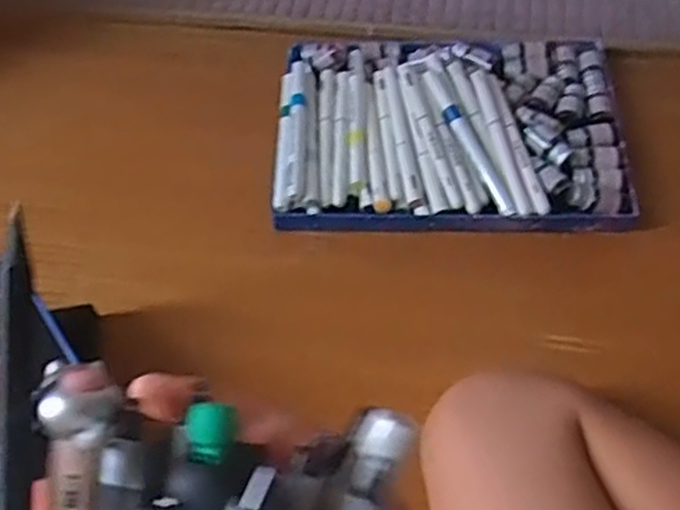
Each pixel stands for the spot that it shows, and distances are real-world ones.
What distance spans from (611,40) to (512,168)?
200 millimetres

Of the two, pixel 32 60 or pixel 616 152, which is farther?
pixel 32 60

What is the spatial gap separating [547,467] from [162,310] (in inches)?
11.75

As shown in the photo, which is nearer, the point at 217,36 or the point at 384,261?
the point at 384,261

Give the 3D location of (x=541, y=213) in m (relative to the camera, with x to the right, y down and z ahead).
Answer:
(0.152, -0.031, 0.585)

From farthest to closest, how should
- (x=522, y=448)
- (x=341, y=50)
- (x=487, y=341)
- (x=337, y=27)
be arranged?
(x=337, y=27), (x=341, y=50), (x=487, y=341), (x=522, y=448)

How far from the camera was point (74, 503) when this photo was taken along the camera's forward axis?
0.186 meters

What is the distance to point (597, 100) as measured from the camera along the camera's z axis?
646mm

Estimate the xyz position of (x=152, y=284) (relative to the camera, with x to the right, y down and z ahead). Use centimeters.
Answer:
(-13.6, 2.1, 58.2)

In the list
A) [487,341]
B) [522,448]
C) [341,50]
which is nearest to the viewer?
[522,448]

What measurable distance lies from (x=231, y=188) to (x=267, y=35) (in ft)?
0.631

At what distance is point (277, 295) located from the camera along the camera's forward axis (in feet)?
1.881

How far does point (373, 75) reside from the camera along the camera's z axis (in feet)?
2.192

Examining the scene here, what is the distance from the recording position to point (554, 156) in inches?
23.79

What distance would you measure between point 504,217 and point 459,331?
9.3cm

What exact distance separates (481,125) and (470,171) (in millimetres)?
44

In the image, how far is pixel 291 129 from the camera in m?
0.630

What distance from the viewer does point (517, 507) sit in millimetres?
374

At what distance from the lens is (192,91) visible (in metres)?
0.713

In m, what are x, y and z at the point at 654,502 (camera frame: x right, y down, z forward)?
(0.159, 0.125, 0.389)

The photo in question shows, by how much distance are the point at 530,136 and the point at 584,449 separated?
0.941 ft

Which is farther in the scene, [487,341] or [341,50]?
[341,50]

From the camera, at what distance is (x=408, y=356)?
1.914ft
